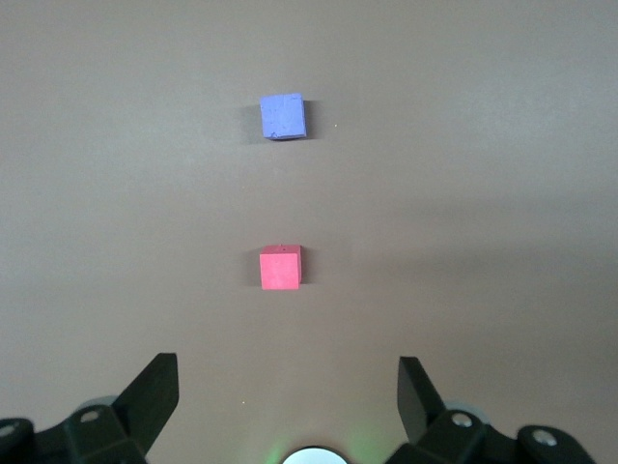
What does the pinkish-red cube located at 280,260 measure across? Around 63 mm, I'd say.
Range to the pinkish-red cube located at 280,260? Somewhere near 591 mm.
